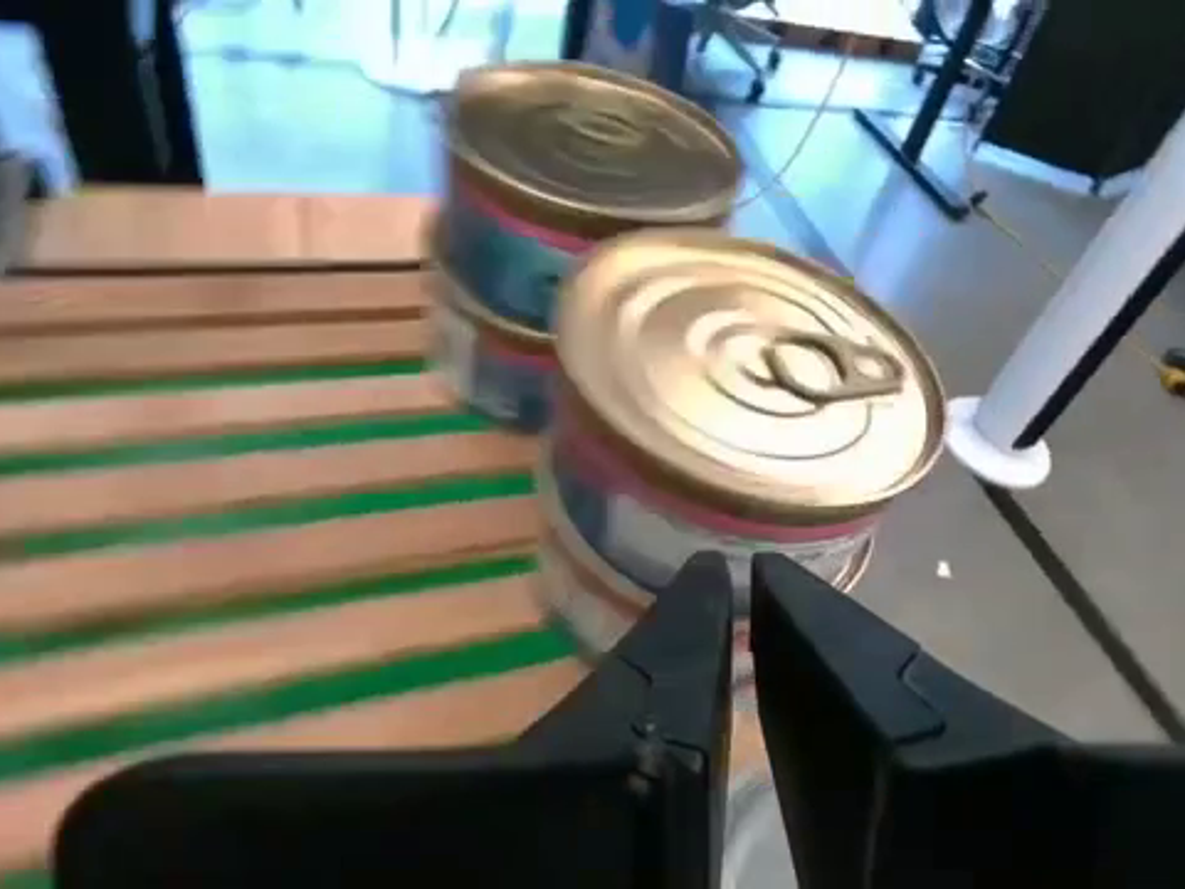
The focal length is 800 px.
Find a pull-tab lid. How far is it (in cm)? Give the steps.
Pixel: (741, 366)
Edge pixels: (571, 281), (931, 461)
Size in pixels = sqrt((931 - 571)^2 + (461 - 281)^2) = 402 px
Physical size: about 8.4 cm
Distance from the camera = focal length * physical size / size in pixels = 800 * 8.4 / 402 = 16.7 cm
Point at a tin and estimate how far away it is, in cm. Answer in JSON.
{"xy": [593, 159], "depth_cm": 21.0}
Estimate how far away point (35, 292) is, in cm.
24.9
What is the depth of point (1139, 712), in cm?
157.0
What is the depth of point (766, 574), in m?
0.10
